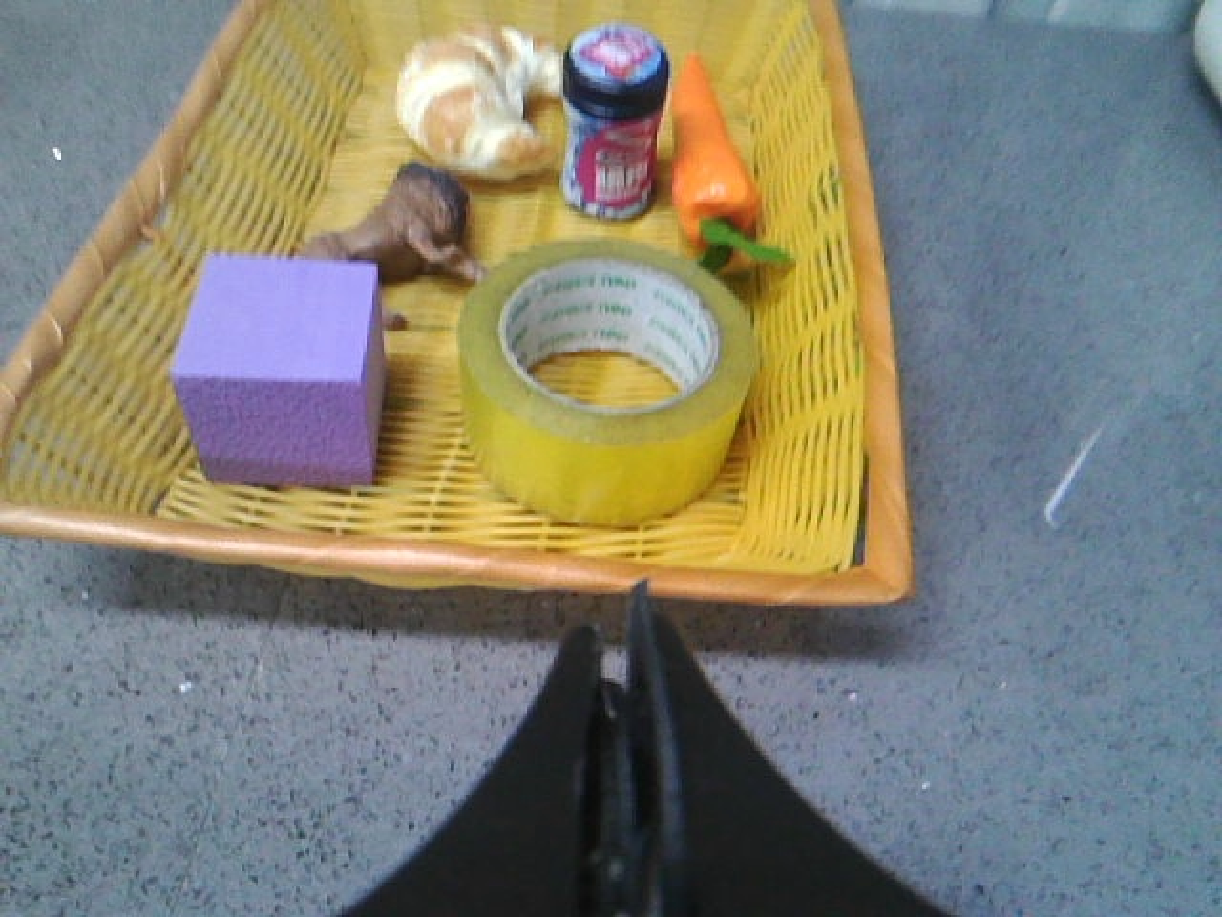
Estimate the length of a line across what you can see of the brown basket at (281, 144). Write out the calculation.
Actual span ~ 29.9 cm
Edge pixels: (48, 301), (886, 301)
Apparent span = 886 - 48 = 838 px
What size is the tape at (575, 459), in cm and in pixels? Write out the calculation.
Actual span ~ 10.2 cm
Edge pixels: (463, 383), (749, 383)
Apparent span = 749 - 463 = 286 px
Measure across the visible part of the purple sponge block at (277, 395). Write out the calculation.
Actual span ~ 8.2 cm
Edge pixels: (273, 485), (284, 258)
Apparent span = sqrt((284 - 273)**2 + (485 - 258)**2) = 227 px
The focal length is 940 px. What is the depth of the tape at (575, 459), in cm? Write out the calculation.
Depth = focal length * actual span / apparent span = 940 * 10.2 / 286 = 33.5 cm
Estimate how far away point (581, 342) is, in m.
0.402
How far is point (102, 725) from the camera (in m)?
0.300
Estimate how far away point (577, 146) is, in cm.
43.8
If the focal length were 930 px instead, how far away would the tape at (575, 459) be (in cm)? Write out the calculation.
Depth = focal length * actual span / apparent span = 930 * 10.2 / 286 = 33.2 cm
